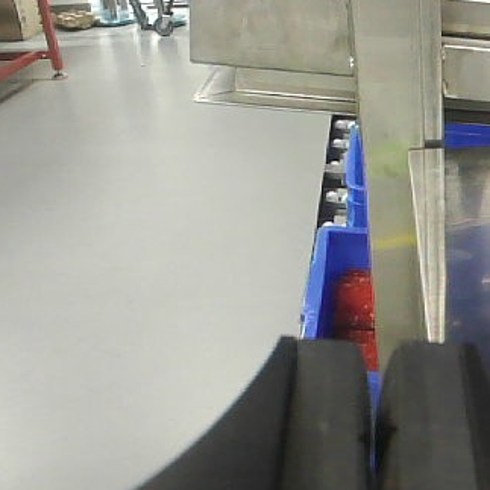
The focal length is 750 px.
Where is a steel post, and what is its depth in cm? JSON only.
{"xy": [395, 125], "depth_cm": 57.6}
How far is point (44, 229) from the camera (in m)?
1.880
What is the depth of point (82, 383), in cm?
132.1
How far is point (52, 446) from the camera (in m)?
1.180
